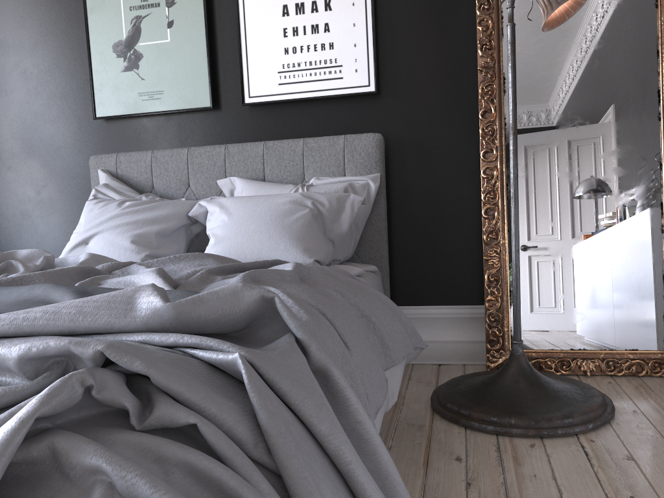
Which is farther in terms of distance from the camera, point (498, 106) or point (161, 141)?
point (161, 141)

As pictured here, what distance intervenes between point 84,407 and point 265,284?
40.4 inches

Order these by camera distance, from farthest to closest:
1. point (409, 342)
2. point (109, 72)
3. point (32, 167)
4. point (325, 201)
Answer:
point (32, 167) → point (109, 72) → point (325, 201) → point (409, 342)

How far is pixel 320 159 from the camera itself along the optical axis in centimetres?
314

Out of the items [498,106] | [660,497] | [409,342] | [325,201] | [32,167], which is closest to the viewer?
[660,497]

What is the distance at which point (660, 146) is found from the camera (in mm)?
2815

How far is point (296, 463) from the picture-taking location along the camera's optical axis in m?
0.86

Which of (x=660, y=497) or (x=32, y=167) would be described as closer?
(x=660, y=497)

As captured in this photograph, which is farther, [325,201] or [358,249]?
[358,249]

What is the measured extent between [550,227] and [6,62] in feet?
11.4

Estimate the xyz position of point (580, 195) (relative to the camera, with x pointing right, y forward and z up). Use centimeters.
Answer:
(125, 290, 33)

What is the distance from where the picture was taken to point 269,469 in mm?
899

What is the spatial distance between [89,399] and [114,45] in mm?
3154

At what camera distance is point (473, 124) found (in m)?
3.11

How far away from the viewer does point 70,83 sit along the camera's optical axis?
142 inches

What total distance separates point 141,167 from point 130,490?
2920 millimetres

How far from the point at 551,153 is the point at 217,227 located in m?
1.72

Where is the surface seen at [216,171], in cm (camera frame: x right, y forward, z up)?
(-66, 327, 51)

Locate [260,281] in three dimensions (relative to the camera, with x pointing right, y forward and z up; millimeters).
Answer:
(-232, 1882, -70)

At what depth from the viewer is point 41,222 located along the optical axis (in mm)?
3749

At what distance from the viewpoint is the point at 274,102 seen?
10.7 feet

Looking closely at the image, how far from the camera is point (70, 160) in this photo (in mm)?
3655

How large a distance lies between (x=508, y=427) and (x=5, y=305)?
1.77 m
